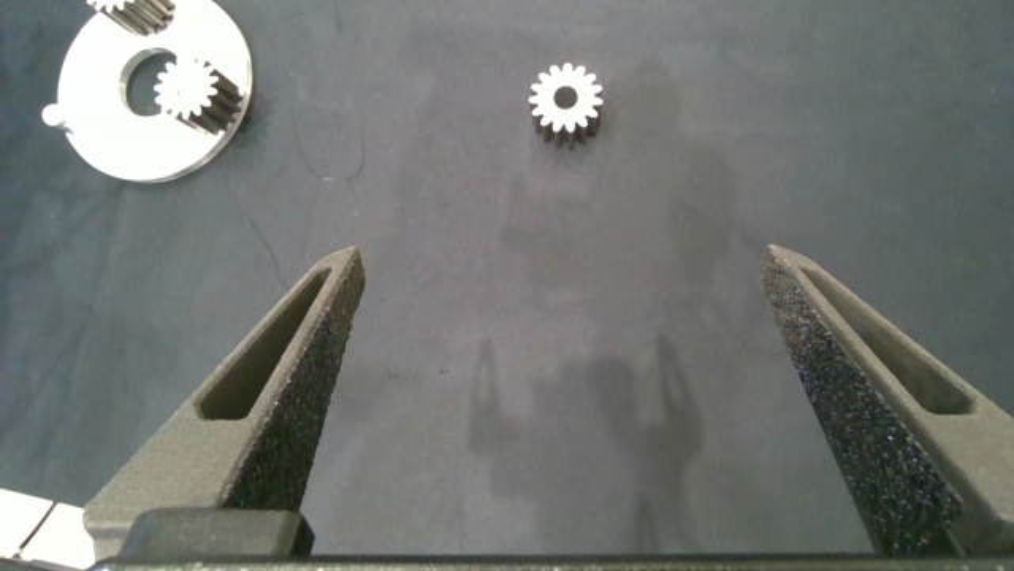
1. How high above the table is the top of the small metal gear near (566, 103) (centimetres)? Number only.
2.5
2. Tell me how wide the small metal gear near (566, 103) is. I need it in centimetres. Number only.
4.1
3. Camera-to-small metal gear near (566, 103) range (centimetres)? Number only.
30.5
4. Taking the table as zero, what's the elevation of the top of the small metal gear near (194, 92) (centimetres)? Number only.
3.5
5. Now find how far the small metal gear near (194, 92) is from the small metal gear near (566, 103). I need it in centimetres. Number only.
22.8
